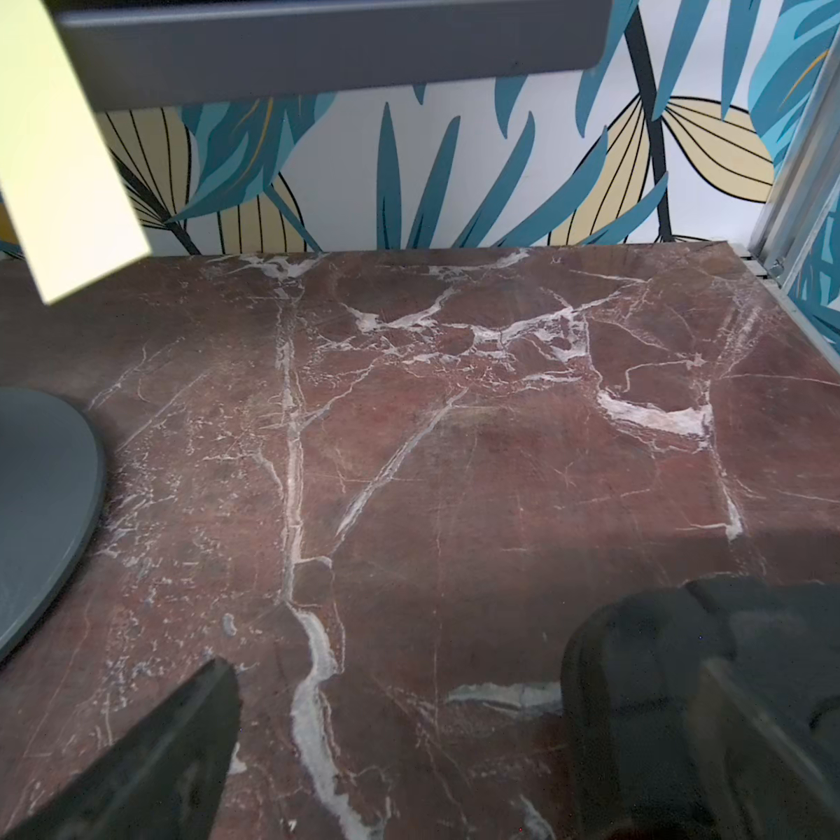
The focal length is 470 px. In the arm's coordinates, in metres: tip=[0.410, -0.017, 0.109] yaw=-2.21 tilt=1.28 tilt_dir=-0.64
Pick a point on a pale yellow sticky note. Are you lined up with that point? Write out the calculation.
Pale yellow sticky note: pixel (80, 234)
Spot straight below the gripper: (465, 792)
Offset right in the picture ≈ -0.067 m
Offset up in the picture ≈ 0.043 m
Picture right, in the arm's axes = (cos(yaw), sin(yaw)) = (cos(-2.21), sin(-2.21)) = (-0.597, -0.803)
Picture up, in the arm's axes = (-sin(yaw), cos(yaw)) = (0.803, -0.597)
Move = offset right * picture right + offset up * picture up = -0.067 * (-0.597, -0.803) + 0.043 * (0.803, -0.597) = (0.075, 0.028) m
Goal = tip + move = (0.410, -0.017) + (0.075, 0.028) = (0.485, 0.011) m
Length of the move = sqrt(0.075^2 + 0.028^2) = 0.080 m
Lined up (within 0.02 m)? 0.080 >= 0.02, so no
